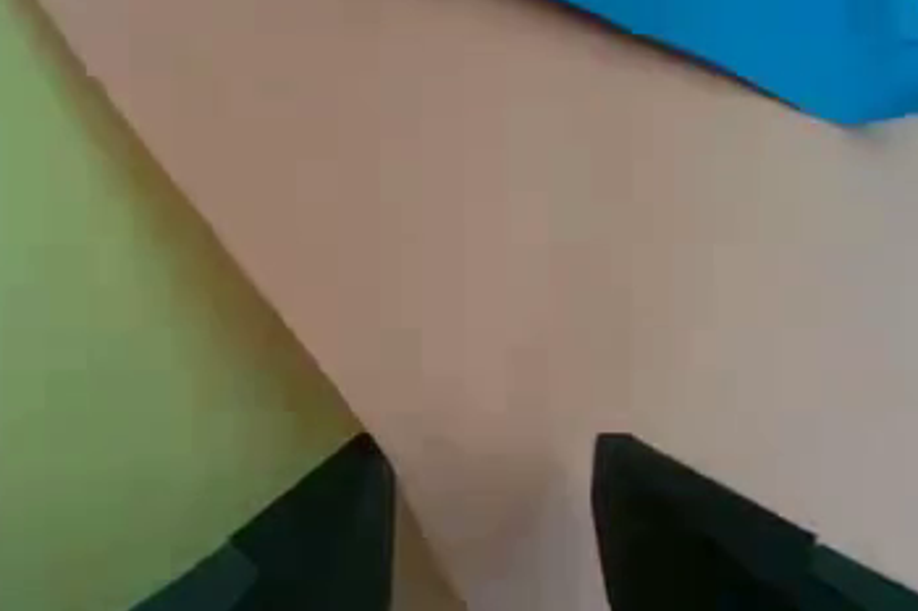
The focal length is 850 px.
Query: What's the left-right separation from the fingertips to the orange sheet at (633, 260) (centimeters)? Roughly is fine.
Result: 3 cm right
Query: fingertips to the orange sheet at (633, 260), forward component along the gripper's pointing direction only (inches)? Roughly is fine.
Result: 2 in
